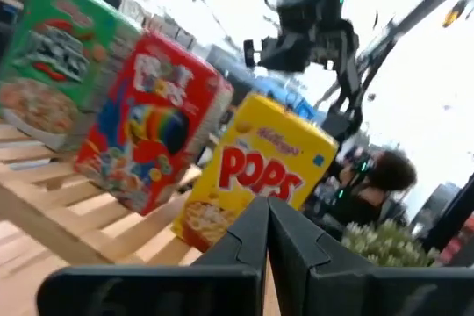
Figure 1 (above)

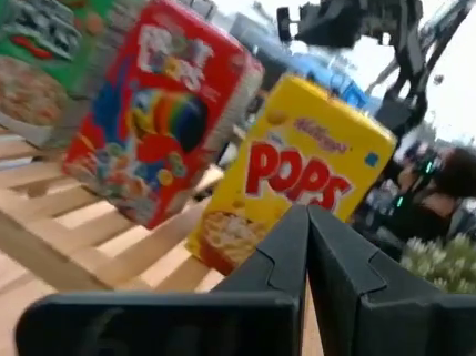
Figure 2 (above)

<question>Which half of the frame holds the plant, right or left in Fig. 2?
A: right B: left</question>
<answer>A</answer>
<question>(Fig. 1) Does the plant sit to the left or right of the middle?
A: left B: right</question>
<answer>B</answer>
